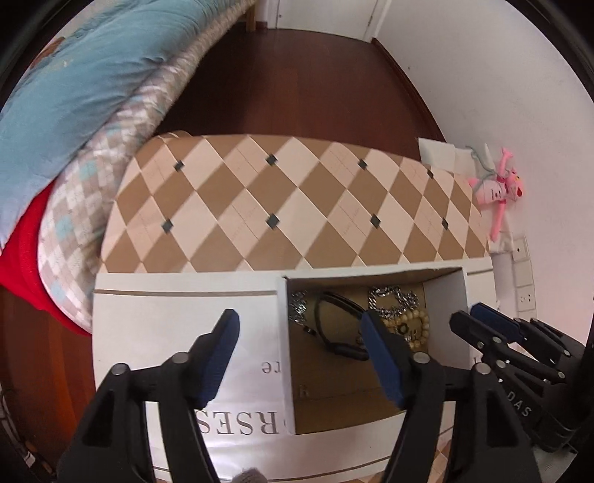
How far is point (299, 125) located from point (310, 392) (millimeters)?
I'd say 954 mm.
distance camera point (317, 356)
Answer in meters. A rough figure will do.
0.21 m from the camera.
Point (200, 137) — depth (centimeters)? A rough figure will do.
Approximately 26 cm.
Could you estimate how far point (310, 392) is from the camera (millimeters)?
Approximately 197 mm.
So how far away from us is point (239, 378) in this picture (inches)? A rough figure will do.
8 in from the camera.
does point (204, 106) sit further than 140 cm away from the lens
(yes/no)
No.
